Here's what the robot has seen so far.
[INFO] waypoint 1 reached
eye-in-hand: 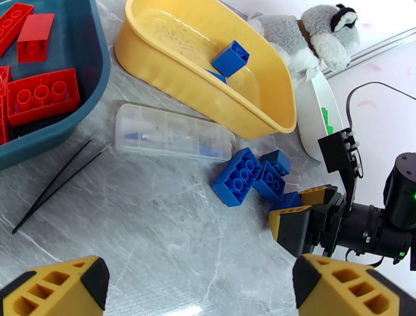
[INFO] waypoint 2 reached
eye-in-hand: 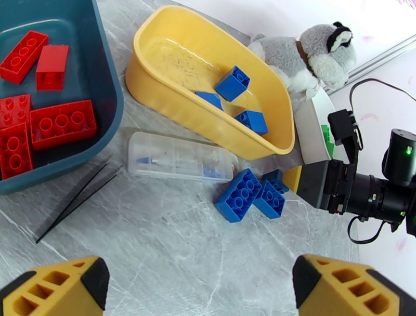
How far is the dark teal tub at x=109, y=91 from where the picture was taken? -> 15.8 cm
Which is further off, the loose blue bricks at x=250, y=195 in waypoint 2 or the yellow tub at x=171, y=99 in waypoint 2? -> the loose blue bricks
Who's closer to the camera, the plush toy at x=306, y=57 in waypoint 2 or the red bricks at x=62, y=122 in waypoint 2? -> the red bricks
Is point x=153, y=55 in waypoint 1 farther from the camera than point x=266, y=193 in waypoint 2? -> no
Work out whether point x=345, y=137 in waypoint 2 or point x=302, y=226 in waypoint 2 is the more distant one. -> point x=302, y=226 in waypoint 2
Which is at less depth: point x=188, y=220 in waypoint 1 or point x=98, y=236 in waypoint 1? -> point x=98, y=236 in waypoint 1
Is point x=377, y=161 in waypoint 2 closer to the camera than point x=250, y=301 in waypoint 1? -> no
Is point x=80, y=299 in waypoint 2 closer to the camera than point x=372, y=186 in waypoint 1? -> yes
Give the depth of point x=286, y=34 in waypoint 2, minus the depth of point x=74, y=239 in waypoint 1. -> 33.4 cm
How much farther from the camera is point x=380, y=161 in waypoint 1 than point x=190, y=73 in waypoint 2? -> 22.8 cm
